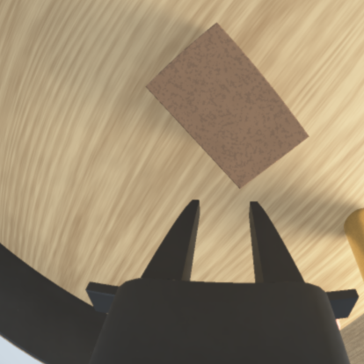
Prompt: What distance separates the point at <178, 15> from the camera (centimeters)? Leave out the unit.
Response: 22.3

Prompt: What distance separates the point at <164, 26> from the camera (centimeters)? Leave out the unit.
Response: 23.0

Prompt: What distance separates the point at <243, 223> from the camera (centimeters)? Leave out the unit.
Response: 31.0

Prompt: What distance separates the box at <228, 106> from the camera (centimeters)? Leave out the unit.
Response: 17.0

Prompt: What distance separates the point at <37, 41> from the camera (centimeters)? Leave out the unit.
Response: 25.4

